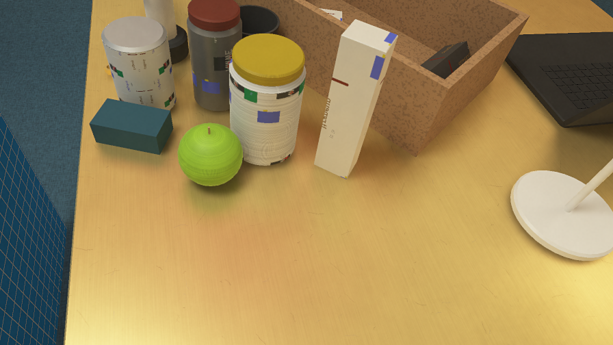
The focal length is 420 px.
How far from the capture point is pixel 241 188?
0.513m

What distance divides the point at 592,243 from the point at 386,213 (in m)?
0.248

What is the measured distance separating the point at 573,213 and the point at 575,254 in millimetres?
63

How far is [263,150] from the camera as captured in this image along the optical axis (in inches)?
20.09

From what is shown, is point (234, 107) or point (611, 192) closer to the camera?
point (234, 107)

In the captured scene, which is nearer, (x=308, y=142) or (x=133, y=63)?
(x=133, y=63)

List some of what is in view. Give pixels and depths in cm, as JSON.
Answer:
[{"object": "box", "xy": [353, 95], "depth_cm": 44.7}, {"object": "can", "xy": [140, 61], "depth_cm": 49.5}, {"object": "jar", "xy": [266, 96], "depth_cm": 44.7}]

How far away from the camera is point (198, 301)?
419 millimetres

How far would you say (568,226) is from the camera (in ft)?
1.709

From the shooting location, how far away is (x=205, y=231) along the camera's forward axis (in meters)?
0.469

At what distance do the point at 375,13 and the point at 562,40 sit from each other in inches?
14.49

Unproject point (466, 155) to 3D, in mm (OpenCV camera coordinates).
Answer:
(227, -25, 599)

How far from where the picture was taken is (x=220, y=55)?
516mm

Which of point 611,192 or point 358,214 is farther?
point 611,192

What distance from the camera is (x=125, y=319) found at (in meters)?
0.399

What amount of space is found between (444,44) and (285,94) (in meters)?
0.411

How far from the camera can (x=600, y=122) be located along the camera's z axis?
67.3cm

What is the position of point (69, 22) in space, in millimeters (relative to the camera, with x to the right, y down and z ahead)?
(-1097, -692, 1961)
